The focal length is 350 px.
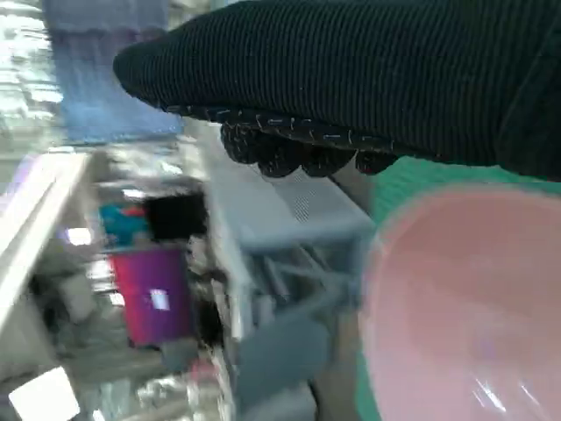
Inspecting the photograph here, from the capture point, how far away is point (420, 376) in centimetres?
22.7

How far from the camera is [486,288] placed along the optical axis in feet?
0.628

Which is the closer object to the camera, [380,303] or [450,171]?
[380,303]

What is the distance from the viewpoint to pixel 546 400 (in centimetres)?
17.7

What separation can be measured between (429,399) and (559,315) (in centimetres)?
9.8

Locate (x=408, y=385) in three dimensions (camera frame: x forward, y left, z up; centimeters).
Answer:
(23.0, -8.4, -11.5)

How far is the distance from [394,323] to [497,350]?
0.059 metres

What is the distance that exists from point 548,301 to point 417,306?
7.1 cm

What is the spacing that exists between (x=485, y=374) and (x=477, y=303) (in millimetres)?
42

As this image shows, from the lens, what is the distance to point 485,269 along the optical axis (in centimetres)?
18.8

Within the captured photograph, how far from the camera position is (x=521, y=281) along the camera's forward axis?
17.6 centimetres

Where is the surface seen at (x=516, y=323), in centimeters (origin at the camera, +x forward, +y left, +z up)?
(18.5, -12.5, -6.0)

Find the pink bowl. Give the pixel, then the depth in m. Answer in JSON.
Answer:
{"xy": [465, 307], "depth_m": 0.205}

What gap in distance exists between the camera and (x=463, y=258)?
19.6 cm

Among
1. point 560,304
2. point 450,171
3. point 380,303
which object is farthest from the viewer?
point 450,171

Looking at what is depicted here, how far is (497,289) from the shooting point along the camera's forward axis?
0.187m

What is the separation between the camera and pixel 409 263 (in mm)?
220
